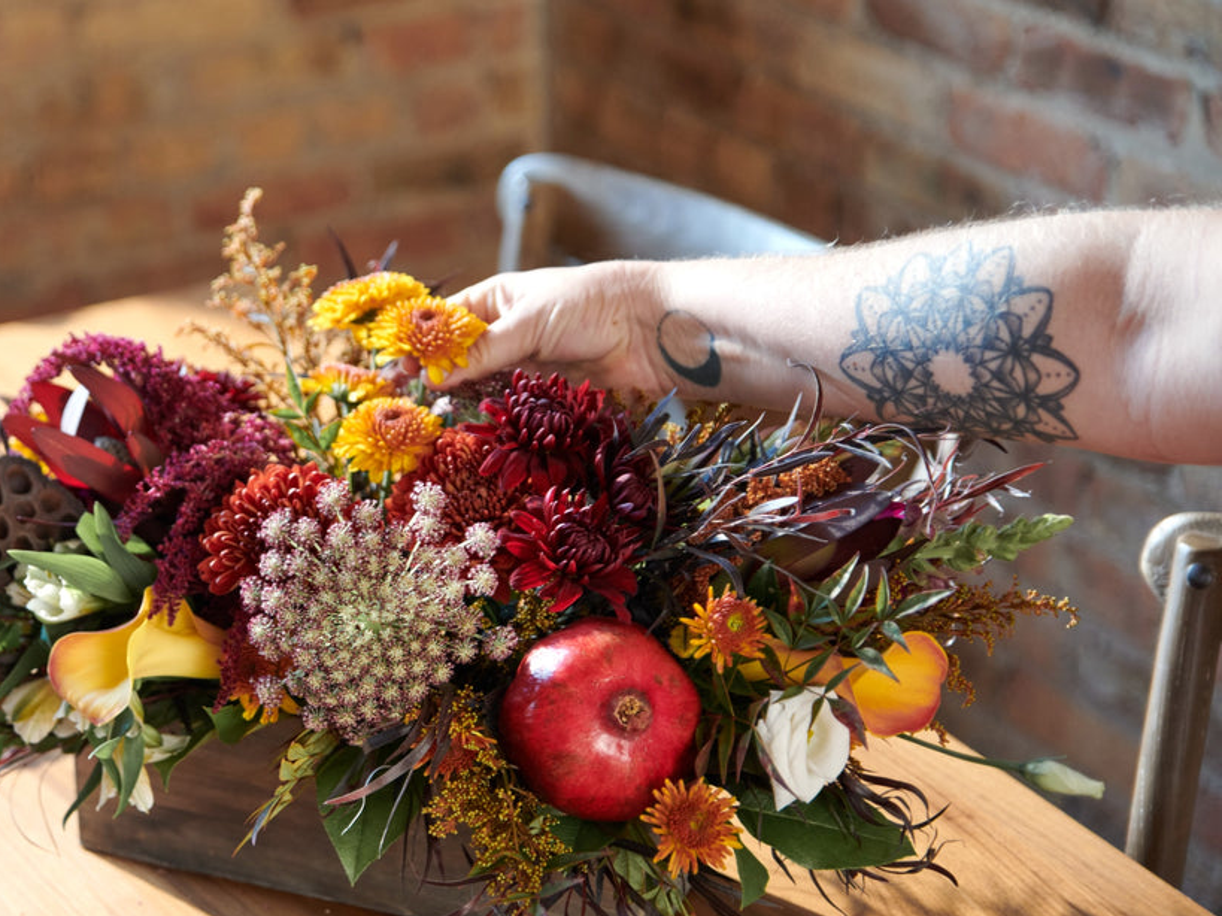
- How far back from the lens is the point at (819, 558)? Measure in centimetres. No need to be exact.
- It's about 89 centimetres away.
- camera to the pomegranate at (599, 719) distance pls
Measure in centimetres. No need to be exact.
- Maybe 87 centimetres.
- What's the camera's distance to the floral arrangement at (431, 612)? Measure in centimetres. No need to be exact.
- I'd estimate 88 centimetres.
